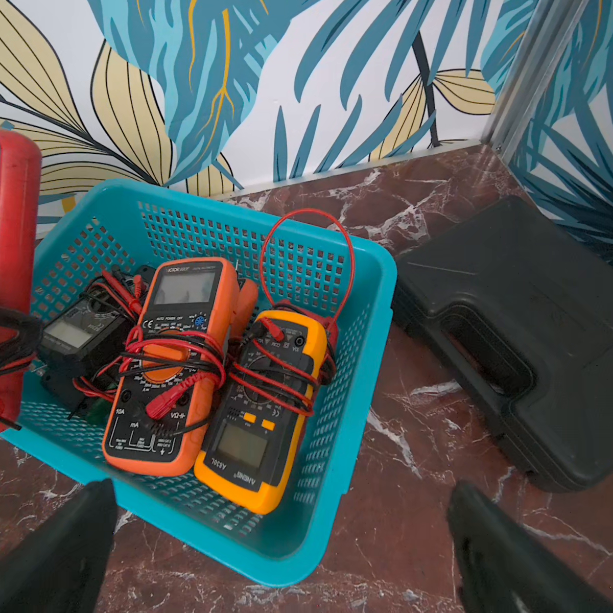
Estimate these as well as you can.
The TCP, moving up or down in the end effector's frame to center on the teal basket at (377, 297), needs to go 0.041 m down.
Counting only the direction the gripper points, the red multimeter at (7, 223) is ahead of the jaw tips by 0.147 m.
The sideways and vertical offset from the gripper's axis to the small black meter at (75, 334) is 0.193 m left and 0.085 m down.
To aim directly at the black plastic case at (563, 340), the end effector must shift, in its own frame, down.
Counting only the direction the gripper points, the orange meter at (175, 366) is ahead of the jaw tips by 0.156 m.
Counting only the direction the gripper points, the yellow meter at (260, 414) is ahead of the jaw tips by 0.139 m.
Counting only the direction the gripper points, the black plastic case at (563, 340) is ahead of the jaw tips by 0.199 m.
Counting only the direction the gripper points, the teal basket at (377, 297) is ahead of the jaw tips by 0.207 m.
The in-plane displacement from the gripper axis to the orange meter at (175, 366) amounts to 0.080 m left and 0.074 m down.
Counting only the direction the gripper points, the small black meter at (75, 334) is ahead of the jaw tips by 0.218 m.
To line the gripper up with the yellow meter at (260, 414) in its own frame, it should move 0.013 m left and 0.102 m down.
